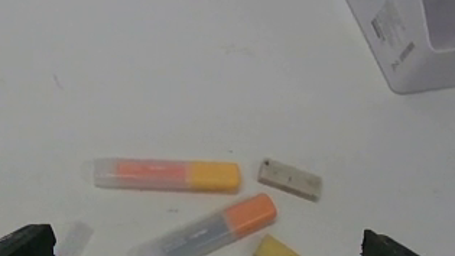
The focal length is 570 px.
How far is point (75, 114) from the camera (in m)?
0.47
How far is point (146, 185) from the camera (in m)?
0.46
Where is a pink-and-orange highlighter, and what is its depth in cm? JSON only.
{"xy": [165, 175], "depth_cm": 45.5}
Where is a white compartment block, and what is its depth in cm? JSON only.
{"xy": [402, 29], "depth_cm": 54.0}
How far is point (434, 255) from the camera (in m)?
0.50
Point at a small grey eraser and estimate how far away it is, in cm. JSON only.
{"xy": [289, 178], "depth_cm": 48.7}
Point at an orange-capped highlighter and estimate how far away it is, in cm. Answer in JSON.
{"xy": [204, 235], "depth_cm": 44.0}
